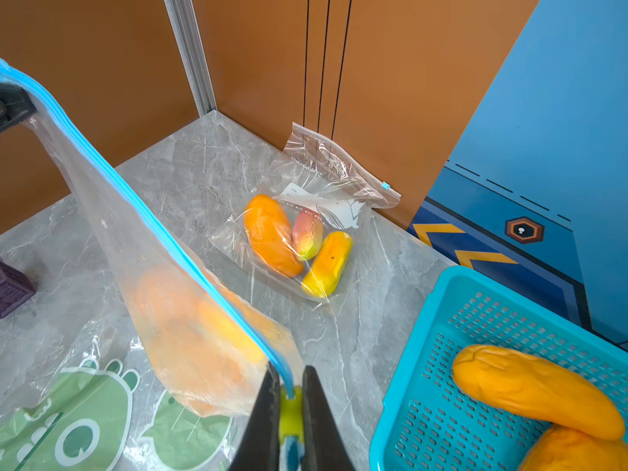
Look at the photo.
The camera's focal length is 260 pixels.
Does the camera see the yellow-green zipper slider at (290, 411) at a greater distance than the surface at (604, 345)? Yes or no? no
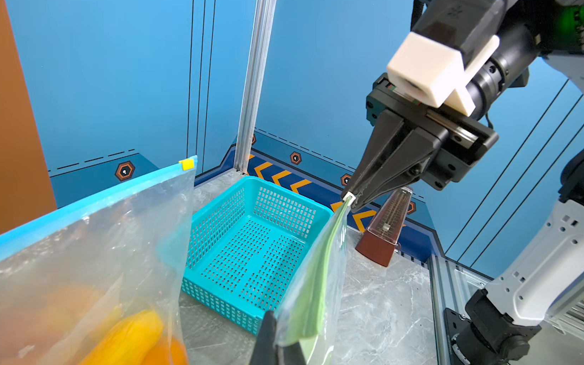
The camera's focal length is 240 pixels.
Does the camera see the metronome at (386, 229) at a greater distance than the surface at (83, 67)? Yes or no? yes
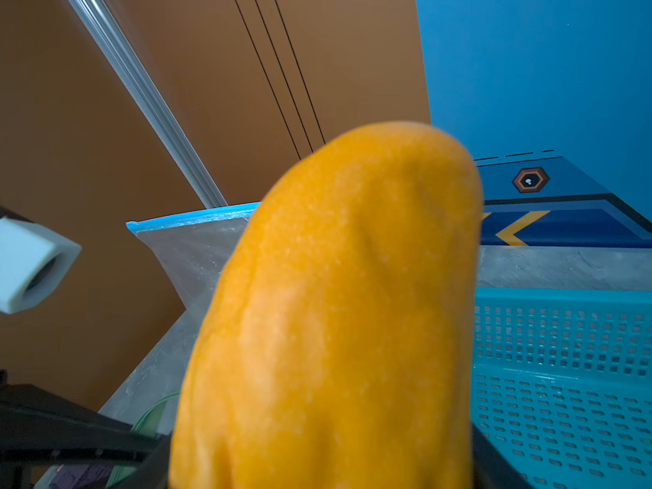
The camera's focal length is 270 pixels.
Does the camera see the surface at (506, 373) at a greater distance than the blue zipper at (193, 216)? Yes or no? yes
